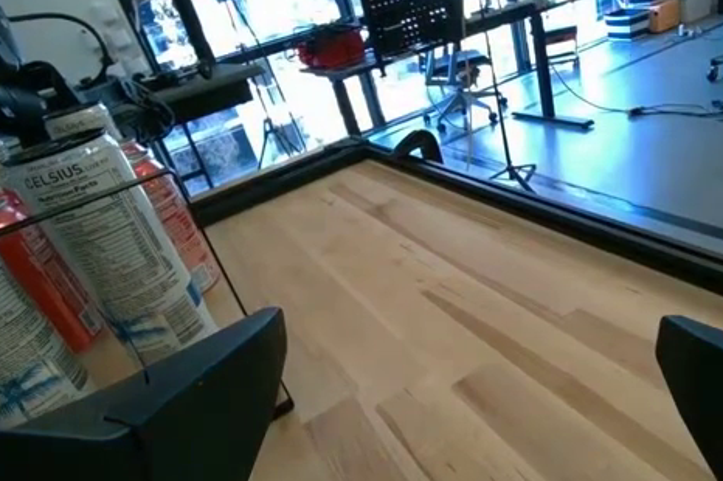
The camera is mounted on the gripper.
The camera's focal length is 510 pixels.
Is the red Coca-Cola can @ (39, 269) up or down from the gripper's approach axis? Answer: Go down.
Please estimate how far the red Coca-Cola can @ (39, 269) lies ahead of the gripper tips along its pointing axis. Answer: Estimated 24.3 centimetres.
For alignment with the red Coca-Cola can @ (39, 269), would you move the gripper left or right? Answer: Should be left.
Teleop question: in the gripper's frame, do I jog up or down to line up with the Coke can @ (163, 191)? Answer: It's down.
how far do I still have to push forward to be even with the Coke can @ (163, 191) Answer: About 28.1 centimetres along the axis.
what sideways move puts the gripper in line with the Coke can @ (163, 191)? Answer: Roughly 21.9 centimetres to the left.
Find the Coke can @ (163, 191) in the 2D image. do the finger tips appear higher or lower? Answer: The finger tips are lower in the 2D image.
